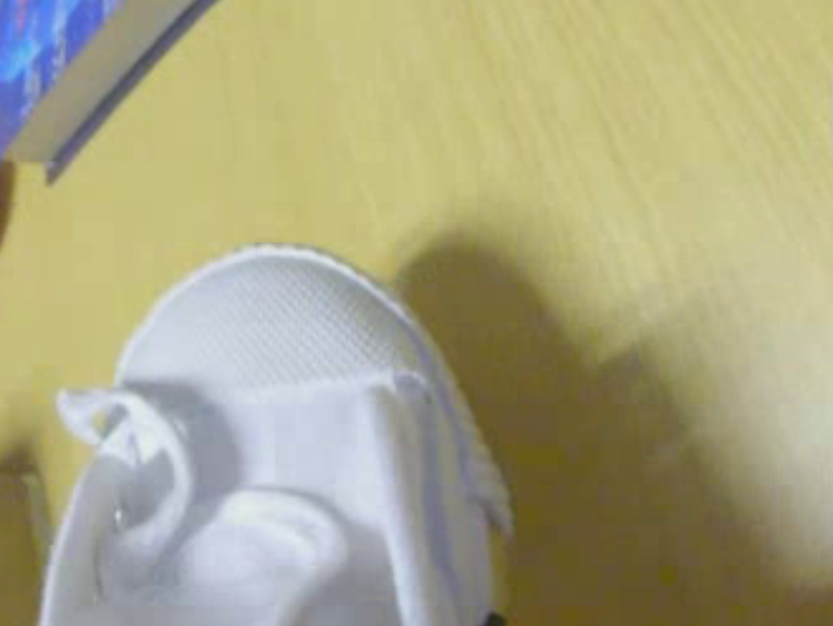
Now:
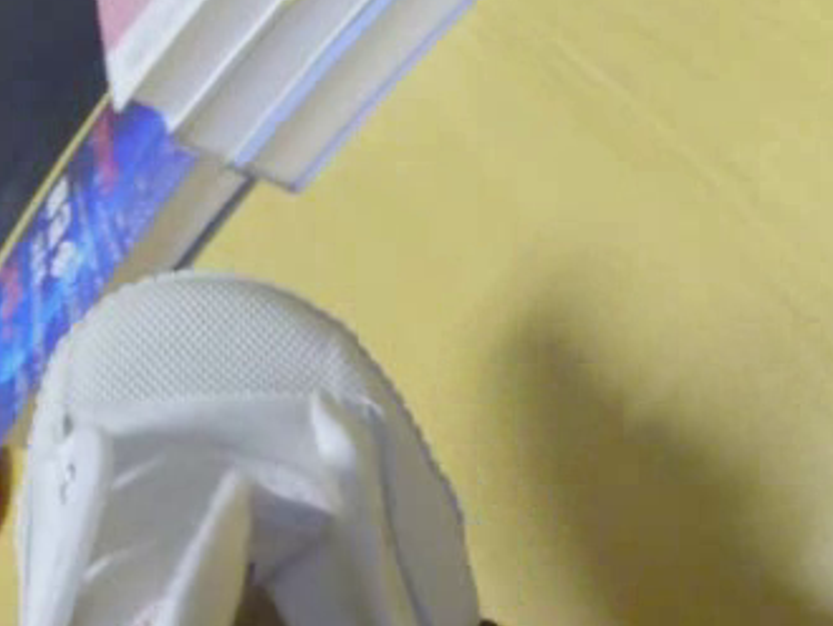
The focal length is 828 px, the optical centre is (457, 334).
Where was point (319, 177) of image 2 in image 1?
out of view
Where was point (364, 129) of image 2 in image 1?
out of view
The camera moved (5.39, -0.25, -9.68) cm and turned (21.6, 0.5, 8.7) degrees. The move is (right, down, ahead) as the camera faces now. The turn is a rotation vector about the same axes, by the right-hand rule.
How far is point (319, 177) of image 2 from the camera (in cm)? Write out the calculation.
In image 1: out of view, so can't triangulate
Depth by eye ≈ 38.0 cm
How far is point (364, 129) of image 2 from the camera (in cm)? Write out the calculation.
In image 1: out of view, so can't triangulate
Depth by eye ≈ 36.9 cm
